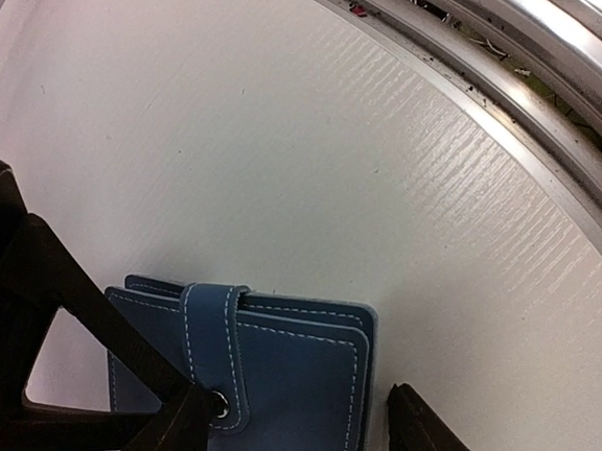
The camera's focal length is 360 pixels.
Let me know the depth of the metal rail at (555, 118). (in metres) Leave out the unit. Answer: 0.10
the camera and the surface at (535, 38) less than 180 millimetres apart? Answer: yes
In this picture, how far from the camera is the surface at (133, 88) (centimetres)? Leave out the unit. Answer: 16
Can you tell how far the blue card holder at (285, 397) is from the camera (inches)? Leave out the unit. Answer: 4
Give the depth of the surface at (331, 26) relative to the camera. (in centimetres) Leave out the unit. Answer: 11
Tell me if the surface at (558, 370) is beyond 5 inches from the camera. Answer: no
